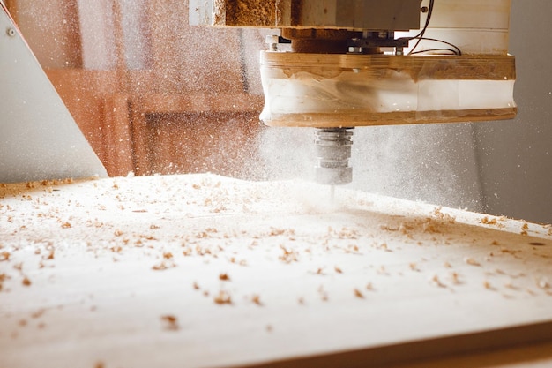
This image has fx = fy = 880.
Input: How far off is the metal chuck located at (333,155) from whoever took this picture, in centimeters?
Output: 112.9 cm
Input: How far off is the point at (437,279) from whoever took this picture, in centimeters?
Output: 87.5 cm
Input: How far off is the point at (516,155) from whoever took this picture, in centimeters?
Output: 139.9 cm
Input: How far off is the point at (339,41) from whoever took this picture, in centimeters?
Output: 108.3 cm
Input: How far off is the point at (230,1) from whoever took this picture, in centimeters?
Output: 104.3 cm
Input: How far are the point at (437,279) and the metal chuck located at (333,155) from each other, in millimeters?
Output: 299 mm
